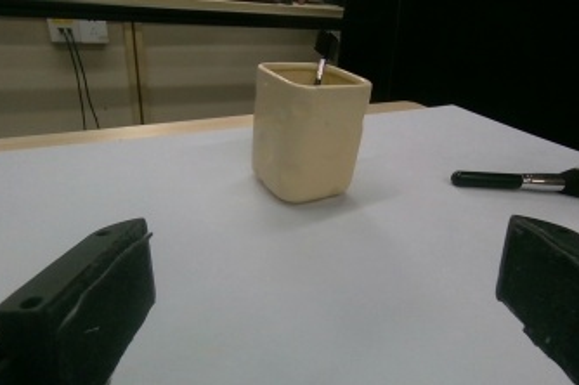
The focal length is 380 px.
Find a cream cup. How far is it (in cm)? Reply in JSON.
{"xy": [309, 130], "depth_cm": 30.1}
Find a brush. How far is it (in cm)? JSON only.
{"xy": [522, 181], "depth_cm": 41.5}
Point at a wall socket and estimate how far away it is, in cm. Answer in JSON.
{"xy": [78, 32], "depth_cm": 122.0}
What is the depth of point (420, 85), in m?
1.39
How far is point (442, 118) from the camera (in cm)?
63.6
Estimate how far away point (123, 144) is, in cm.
41.6
